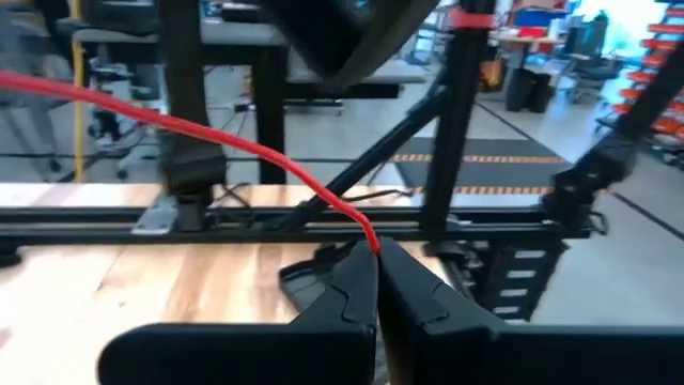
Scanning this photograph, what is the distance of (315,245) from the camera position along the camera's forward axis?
52.9cm

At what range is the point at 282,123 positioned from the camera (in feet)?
2.94

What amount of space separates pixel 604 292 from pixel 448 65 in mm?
1611

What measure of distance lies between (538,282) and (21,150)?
3.25 metres

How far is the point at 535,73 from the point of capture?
12.764 ft

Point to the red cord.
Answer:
[215, 133]

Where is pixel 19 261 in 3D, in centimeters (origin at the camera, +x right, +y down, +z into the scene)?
(-43.5, 8.8, 45.9)

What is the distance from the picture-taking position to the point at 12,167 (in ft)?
7.40

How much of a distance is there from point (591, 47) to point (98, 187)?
517.8 cm

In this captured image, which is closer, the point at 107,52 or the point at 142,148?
the point at 107,52

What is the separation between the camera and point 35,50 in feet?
7.06

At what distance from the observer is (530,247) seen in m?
0.57

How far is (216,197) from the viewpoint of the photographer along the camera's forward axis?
0.60 meters

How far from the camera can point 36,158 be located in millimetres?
2378

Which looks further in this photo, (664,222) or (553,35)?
(553,35)

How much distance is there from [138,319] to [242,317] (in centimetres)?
11.6

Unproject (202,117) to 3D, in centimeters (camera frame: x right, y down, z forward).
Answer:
(-17.7, -9.8, 42.9)

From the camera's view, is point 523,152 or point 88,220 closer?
point 88,220
